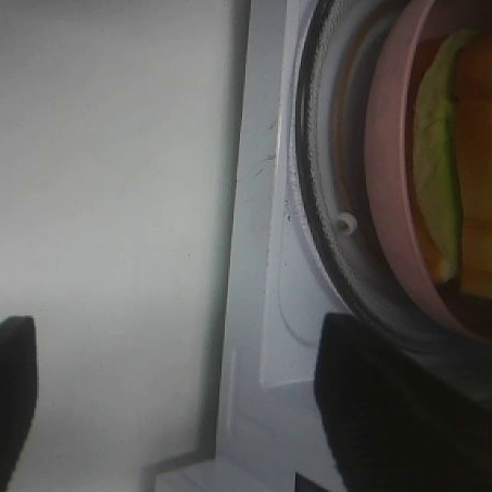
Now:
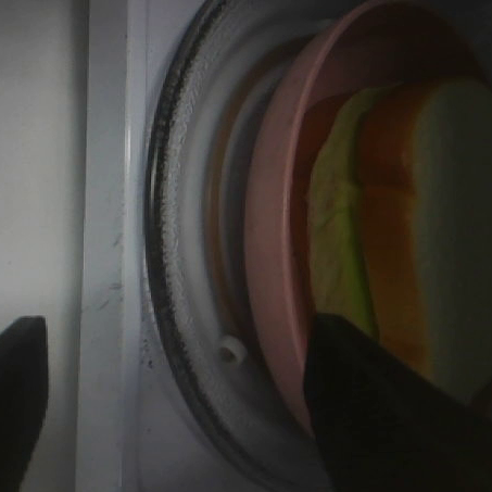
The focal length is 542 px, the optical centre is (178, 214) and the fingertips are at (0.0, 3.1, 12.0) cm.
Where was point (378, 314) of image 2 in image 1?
[463, 200]
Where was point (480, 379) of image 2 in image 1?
out of view
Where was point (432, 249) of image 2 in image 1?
out of view
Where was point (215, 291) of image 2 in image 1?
[336, 179]
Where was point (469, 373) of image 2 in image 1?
out of view
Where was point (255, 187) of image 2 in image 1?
[378, 89]
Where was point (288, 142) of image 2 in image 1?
[407, 55]
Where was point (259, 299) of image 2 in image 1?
[376, 176]
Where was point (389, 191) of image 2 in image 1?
[481, 102]
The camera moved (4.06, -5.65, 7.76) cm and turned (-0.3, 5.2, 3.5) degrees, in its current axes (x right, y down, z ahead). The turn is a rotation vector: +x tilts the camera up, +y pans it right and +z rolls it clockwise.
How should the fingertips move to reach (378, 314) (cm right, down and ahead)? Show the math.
Match in image 1: (463, 200)
Lens distortion: small
With the camera's turn undone = (463, 200) rotated by (0.3, -5.2, -3.5) degrees = (402, 183)
Shift in y = 183 − 314 = -131 px
Pixels from centre = 183 − 214 = -31 px
Depth = (focal length × move down − pixels from centre × move ahead) / shift = (542 × (-5.65) − (-31) × 7.76) / (-131) = (-3062.3 − (-240.56)) / (-131) = -2821.74 / (-131) = 21.5 cm
Right of the camera = (x − centre x) × depth / focal length = (378 − 178) × 21.5 / 542 = 7.9 cm
Down from the camera = (y − centre y) × depth / focal length = (314 − 214) × 21.5 / 542 = 4.0 cm
Offset = (right, down, depth) − fingertips = (7.9, 4.0, 21.5) − (0.0, 3.1, 12.0) = (7.9, 0.9, 9.5) cm
Between the fingers? no
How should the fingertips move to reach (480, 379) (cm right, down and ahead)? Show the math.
Match in image 1: out of view, so can't triangulate
Estimated depth ≈ 23.0 cm
Right of the camera ≈ 12.7 cm
Down from the camera ≈ 6.9 cm
Offset = (right, down, depth) − fingertips = (12.7, 6.9, 23.0) − (0.0, 3.1, 12.0) = (12.7, 3.8, 11.0) cm
Between the fingers? no
